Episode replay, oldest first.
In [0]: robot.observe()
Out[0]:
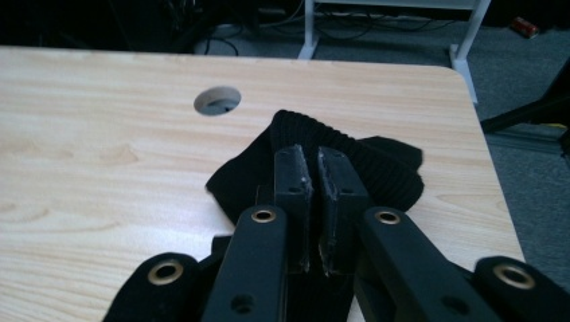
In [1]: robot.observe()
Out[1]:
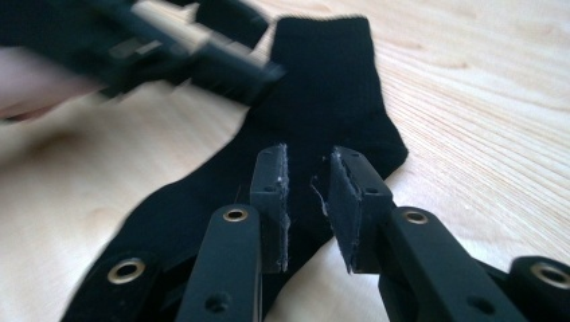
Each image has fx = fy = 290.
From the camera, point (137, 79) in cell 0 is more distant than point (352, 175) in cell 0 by 25.8 centimeters.
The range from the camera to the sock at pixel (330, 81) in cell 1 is 18.8 centimeters.
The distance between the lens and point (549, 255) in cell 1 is 12.3 centimeters.
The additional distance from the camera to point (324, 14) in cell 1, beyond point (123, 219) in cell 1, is 9.0 centimeters.
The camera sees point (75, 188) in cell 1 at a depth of 16.6 centimeters.
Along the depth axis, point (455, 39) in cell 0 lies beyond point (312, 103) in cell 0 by 123.9 centimeters.
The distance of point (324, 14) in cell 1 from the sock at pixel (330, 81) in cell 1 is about 8.8 centimeters.
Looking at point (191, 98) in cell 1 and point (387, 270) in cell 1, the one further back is point (191, 98) in cell 1.
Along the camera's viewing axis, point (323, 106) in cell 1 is 17.6 centimeters out.
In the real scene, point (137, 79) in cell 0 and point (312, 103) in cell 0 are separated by 21.2 centimeters, point to point.
